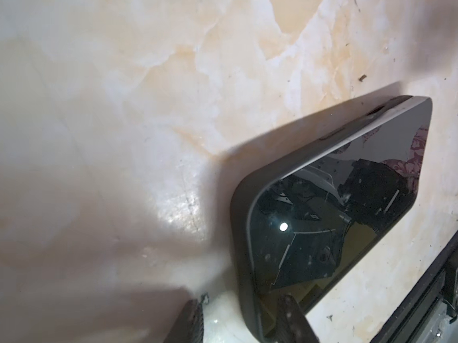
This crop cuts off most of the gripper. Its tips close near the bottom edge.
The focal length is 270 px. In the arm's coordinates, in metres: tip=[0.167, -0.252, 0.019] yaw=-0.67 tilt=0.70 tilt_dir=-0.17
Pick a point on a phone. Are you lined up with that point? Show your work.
Phone: at (317, 206)
Where the gripper would land if lowered straight down: (216, 299)
Error right in the image ≈ 0.039 m
Error up in the image ≈ 0.031 m
Image right, in the arm's axes = (cos(yaw), sin(yaw)) = (cos(-0.67), sin(-0.67)) = (0.784, -0.621)
Image up, in the arm's axes = (-sin(yaw), cos(yaw)) = (0.621, 0.784)
Move = error right × image right + error up × image up = 0.039 × (0.784, -0.621) + 0.031 × (0.621, 0.784) = (0.050, 0.000) m
Target = tip + move = (0.167, -0.252) + (0.050, 0.000) = (0.217, -0.252) m
Length of the move = √(0.050² + 0.000²) = 0.050 m
Lined up (within 0.02 m)? 0.050 ≥ 0.02, so no
